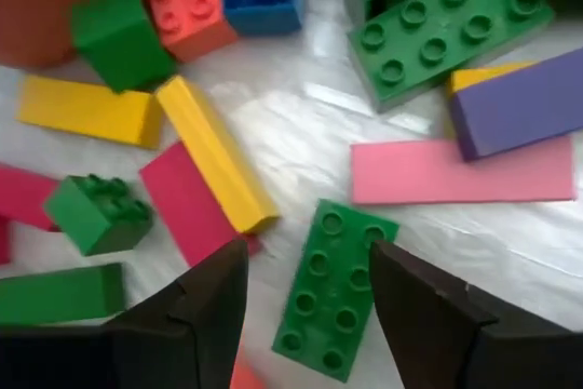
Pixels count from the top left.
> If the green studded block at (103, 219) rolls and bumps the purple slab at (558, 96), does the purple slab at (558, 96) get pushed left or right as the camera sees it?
right
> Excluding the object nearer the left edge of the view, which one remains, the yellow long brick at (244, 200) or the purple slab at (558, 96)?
the purple slab
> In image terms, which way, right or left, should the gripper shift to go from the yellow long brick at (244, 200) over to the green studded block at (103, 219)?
left
